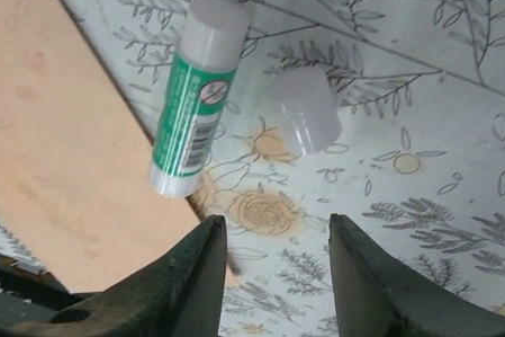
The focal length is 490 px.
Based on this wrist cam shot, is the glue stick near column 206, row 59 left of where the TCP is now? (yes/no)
Yes
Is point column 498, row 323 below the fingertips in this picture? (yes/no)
Yes
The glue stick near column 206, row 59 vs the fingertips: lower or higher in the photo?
Higher
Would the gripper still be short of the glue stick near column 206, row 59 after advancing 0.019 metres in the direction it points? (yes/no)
Yes
